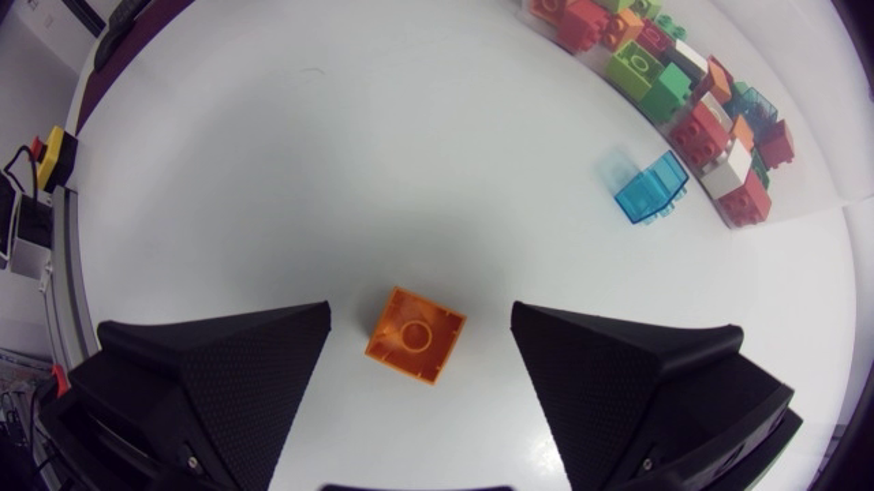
The orange duplo brick at pixel (417, 332) — how wide is it in reality?
A) 31 mm
B) 61 mm
Answer: A) 31 mm
